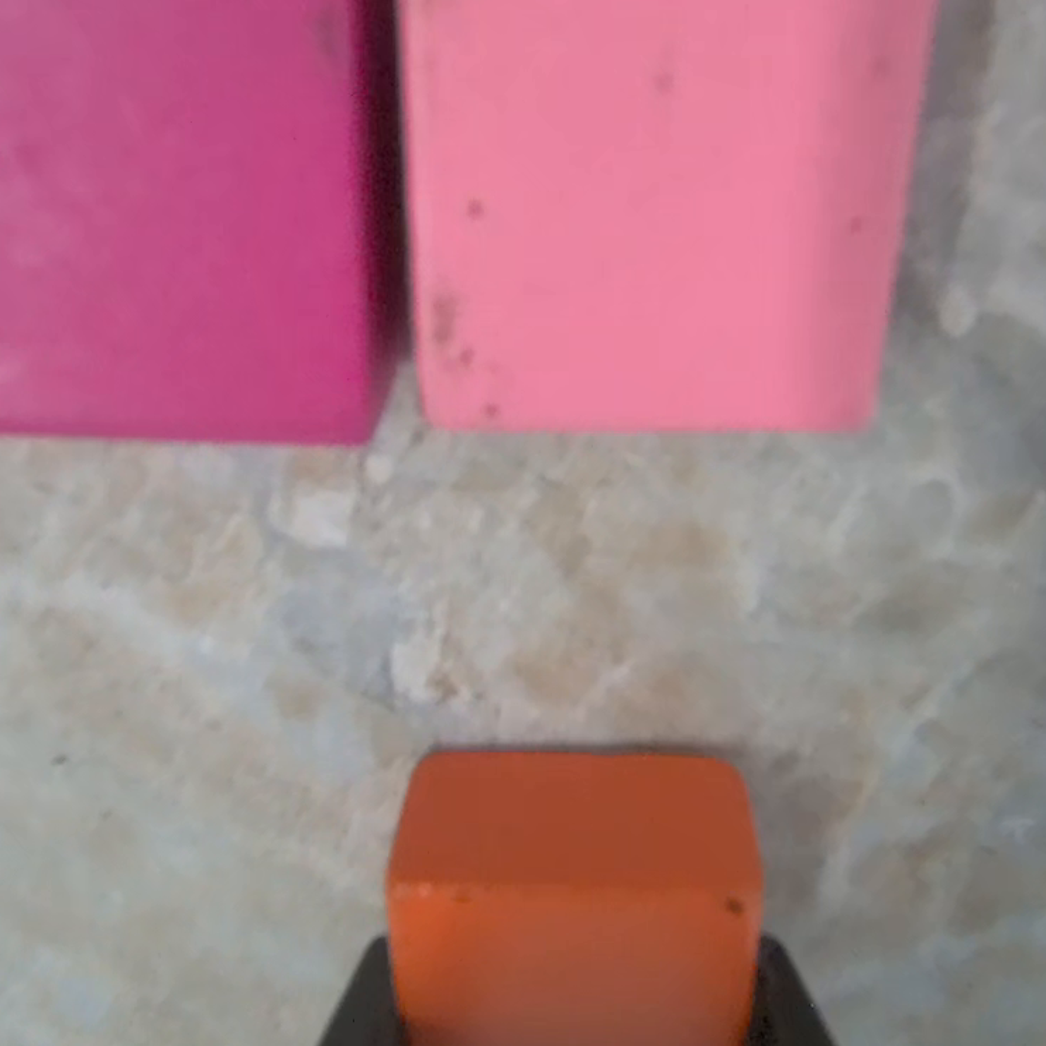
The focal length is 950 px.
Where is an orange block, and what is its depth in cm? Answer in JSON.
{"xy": [569, 870], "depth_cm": 7.8}
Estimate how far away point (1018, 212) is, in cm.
7.4
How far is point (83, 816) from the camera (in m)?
0.093
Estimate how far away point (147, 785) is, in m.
0.092
